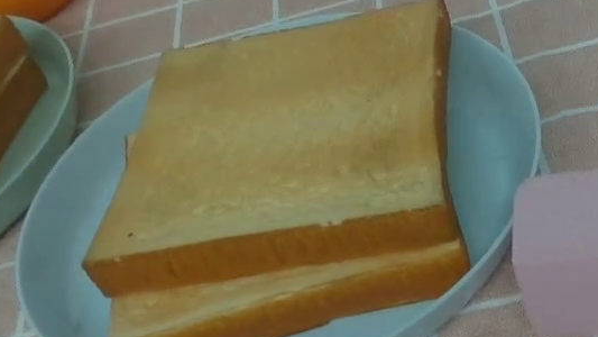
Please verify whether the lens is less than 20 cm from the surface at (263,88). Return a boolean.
False
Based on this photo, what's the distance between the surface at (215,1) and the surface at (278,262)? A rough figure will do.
22 cm.
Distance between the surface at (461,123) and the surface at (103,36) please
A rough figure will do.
21 cm.
